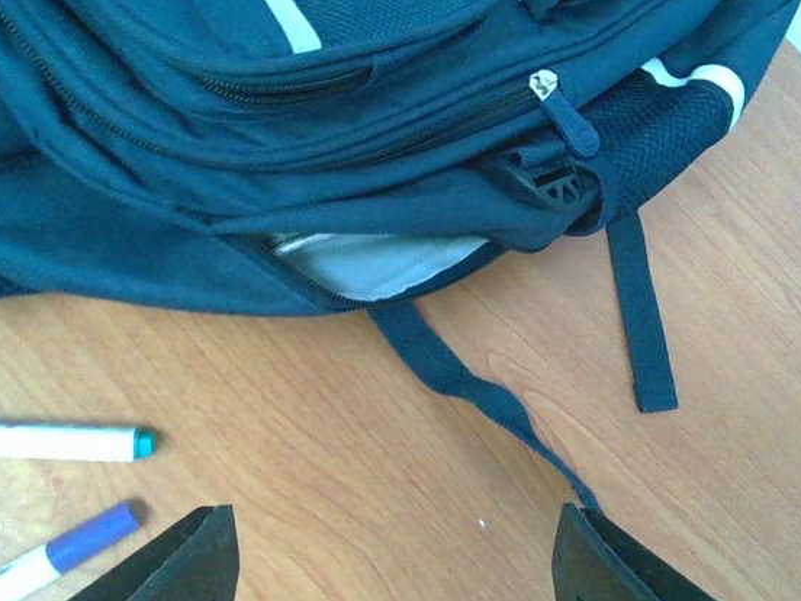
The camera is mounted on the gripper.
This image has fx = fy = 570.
Operator: The blue cap near 74,546 would linger in the frame longest under a pan in which direction, left or right?
Robot: left
Operator: Is a right pan the correct fix for the blue cap near 74,546 being off-centre?
Robot: no
